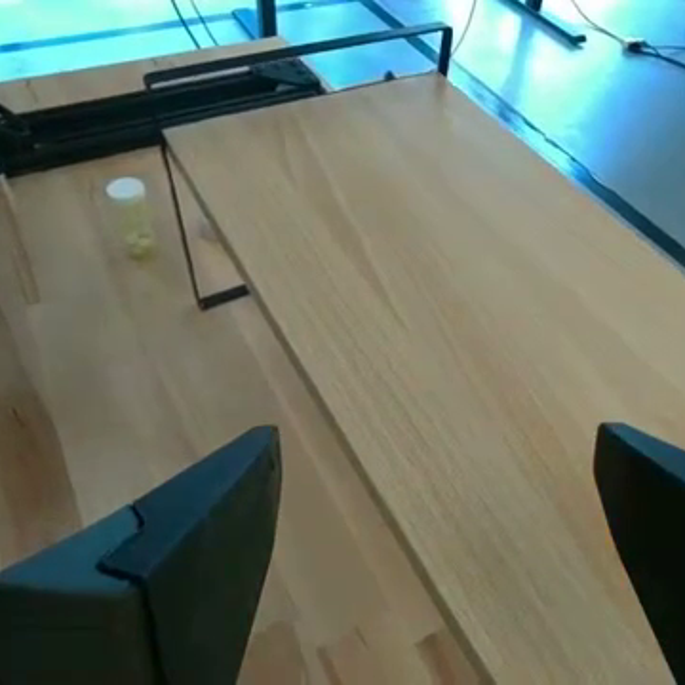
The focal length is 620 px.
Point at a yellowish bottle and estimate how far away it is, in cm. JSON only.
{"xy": [124, 189], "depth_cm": 46.0}
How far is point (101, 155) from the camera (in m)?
0.575
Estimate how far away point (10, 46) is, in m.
2.310
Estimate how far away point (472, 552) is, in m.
0.207
